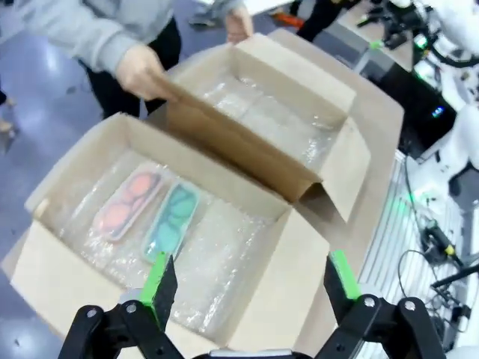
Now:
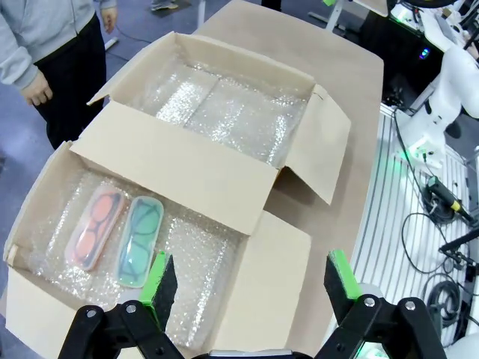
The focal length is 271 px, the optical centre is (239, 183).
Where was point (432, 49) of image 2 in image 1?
[445, 108]
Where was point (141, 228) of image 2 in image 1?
[176, 211]
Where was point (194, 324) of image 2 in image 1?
[210, 311]
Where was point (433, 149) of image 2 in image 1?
[436, 196]
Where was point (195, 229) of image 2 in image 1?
[227, 220]
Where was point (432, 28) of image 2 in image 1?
[449, 89]
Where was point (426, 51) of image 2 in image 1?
[439, 109]
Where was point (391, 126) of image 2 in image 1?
[401, 170]
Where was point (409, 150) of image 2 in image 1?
[414, 194]
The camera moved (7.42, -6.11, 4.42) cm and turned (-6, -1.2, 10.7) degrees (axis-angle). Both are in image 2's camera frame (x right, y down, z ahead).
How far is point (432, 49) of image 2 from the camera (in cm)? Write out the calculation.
Same point in image 1: (445, 108)
Lens distortion: too large to triangulate
Depth by eye ~ 189.6 cm
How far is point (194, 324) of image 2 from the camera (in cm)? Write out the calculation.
Same point in image 1: (210, 311)
Lens distortion: too large to triangulate
Depth by eye ~ 41.4 cm
